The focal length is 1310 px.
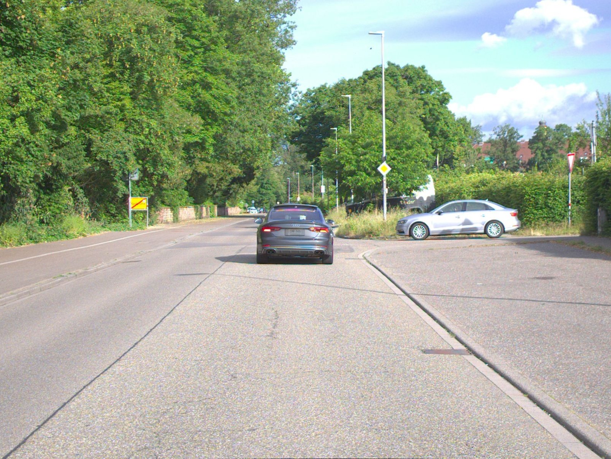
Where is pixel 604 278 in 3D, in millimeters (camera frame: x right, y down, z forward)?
(5433, 889, 23692)

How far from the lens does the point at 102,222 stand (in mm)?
65535

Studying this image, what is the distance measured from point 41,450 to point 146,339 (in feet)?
22.9

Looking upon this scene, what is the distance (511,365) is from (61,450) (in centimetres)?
581

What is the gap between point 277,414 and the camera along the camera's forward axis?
983 centimetres

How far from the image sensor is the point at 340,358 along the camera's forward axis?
13430mm

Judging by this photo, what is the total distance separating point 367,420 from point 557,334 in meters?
6.33

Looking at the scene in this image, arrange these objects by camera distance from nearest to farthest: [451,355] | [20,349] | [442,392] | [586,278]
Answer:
[442,392] → [451,355] → [20,349] → [586,278]

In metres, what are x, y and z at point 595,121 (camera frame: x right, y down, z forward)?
(13.30, -4.93, 59.69)

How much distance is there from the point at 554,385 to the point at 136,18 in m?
64.0

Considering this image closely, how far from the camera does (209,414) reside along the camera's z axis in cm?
964

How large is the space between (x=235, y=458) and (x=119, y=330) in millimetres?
8609

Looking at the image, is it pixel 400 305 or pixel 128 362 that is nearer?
pixel 128 362

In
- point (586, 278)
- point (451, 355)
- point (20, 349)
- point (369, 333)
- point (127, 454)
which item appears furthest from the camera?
point (586, 278)

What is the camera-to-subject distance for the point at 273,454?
8.25 meters

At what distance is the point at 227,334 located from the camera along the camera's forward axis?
1571 cm

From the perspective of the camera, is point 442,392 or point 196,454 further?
point 442,392

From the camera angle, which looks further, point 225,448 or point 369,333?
point 369,333

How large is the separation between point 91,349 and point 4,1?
30334 mm

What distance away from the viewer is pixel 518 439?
28.8 ft

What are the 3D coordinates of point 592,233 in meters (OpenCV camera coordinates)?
(8.81, 0.12, 40.02)

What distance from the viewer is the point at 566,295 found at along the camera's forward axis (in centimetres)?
2048

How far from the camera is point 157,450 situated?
839 centimetres
